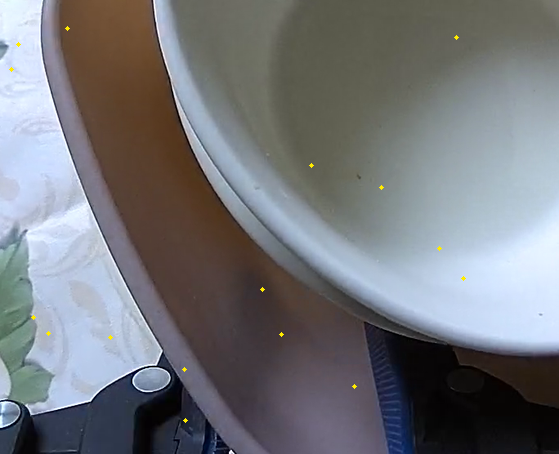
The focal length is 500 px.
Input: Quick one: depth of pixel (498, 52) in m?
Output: 0.121 metres
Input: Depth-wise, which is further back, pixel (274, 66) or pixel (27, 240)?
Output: pixel (27, 240)
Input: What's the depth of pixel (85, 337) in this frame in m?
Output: 0.179 metres
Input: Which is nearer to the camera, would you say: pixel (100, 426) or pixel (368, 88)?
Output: pixel (100, 426)
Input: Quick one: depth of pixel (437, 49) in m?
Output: 0.122 metres
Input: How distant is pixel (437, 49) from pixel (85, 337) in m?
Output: 0.156 metres
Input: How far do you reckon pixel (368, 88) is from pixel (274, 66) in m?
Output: 0.024 metres
